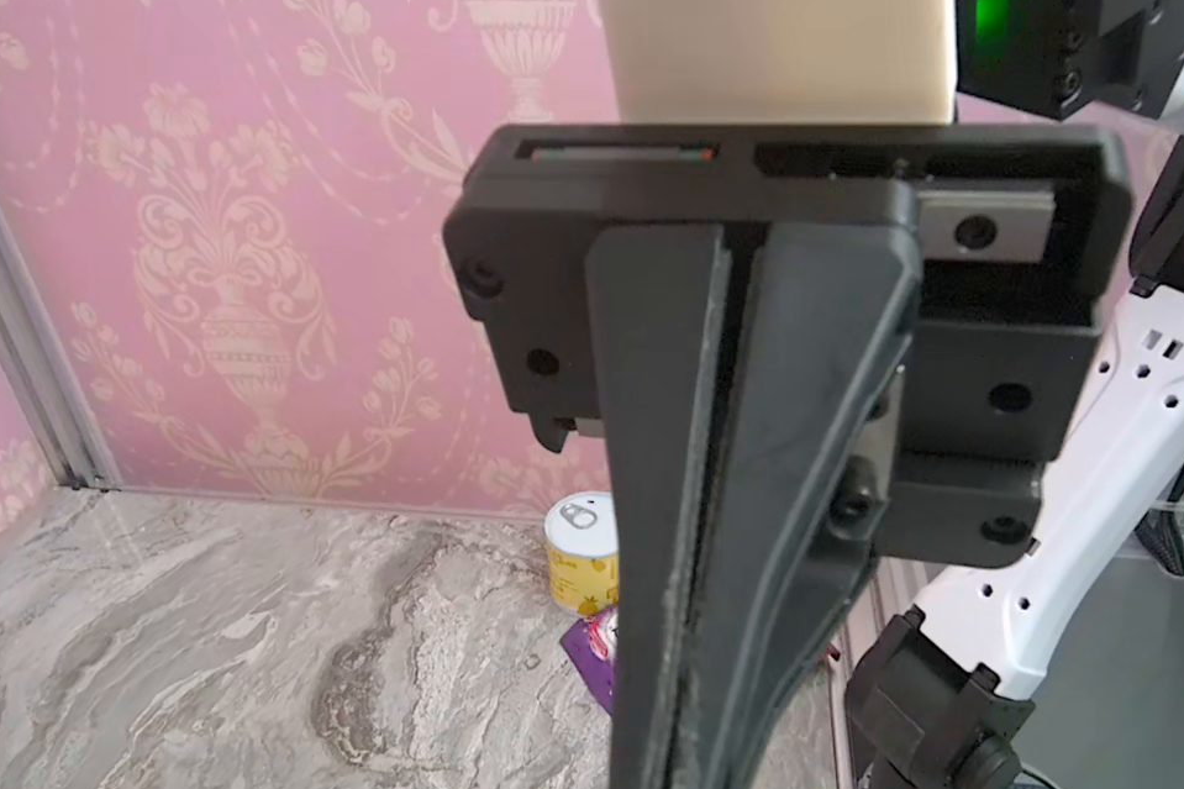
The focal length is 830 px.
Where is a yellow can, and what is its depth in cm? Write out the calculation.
Position in the image: (578, 527)
Edge pixels: (577, 495), (587, 616)
Span in pixels = sqrt((587 - 577)^2 + (616 - 495)^2) = 121 px
Real span: about 9.1 cm
Distance = focal length * real span / span in pixels = 830 * 9.1 / 121 = 62.4 cm
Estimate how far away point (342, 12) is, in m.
0.59
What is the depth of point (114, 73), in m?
0.63
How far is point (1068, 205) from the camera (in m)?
0.12
